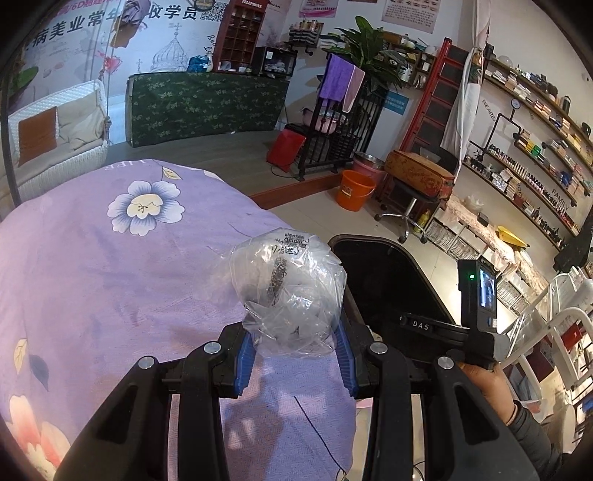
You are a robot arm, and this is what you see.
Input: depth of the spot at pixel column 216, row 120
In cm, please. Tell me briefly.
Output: Maybe 204.3 cm.
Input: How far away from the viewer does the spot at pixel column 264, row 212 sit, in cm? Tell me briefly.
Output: Close to 35.4 cm.
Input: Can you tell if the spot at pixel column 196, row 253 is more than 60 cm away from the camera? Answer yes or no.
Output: No.
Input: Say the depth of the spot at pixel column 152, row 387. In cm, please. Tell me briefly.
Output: Around 5.1 cm.
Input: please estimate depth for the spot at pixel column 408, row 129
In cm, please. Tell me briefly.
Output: About 165.4 cm from the camera.
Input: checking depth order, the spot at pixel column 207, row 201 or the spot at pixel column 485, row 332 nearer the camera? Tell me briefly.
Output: Going with the spot at pixel column 485, row 332.
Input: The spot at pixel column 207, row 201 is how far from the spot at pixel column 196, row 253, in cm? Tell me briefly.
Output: Best guess: 12.1 cm.
